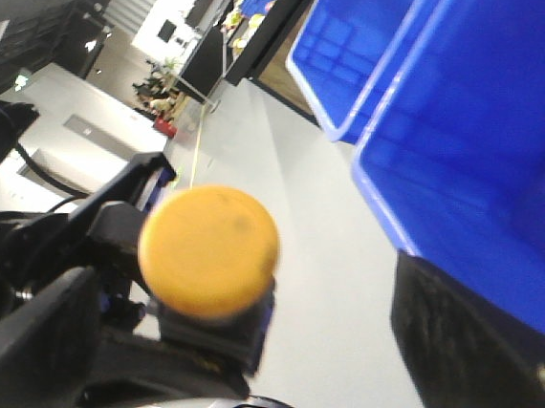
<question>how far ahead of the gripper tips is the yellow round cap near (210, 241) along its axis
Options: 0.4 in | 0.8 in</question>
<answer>0.4 in</answer>
